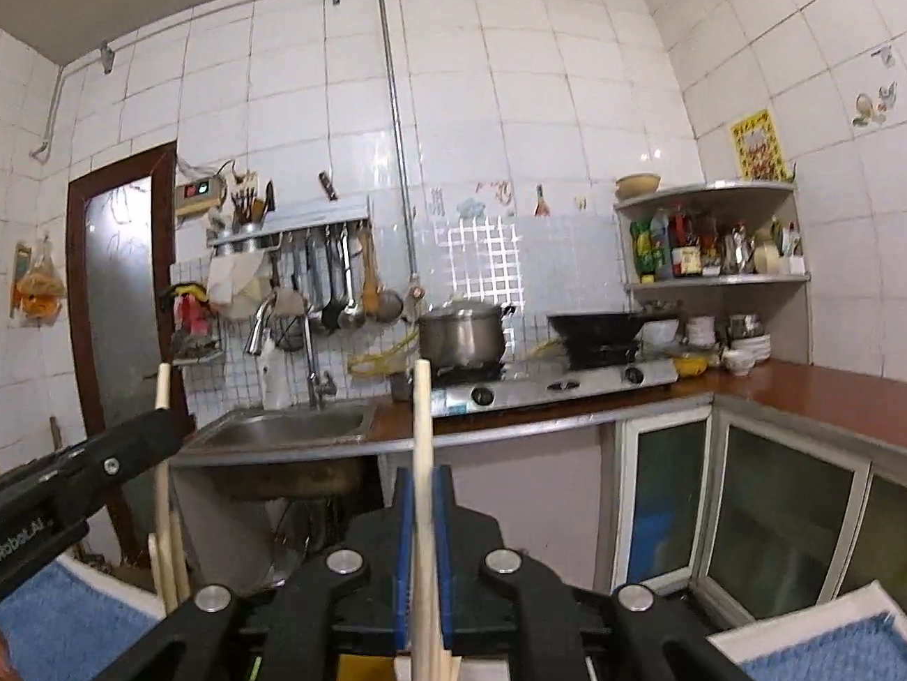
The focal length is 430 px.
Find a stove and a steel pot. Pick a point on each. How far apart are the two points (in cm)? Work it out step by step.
Stove: at (549, 384), depth ≈ 103.6 cm
Steel pot: at (463, 331), depth ≈ 112.9 cm
Offset across the image ≈ 24.8 cm
Depth offset = 112.9 − 103.6 = 9.3 cm
Distance = √(offset across the image² + depth offset²) = √(24.8² + 9.3²) = 26.5 cm
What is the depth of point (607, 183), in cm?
149.2
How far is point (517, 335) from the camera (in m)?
1.54
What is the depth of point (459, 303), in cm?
118.0
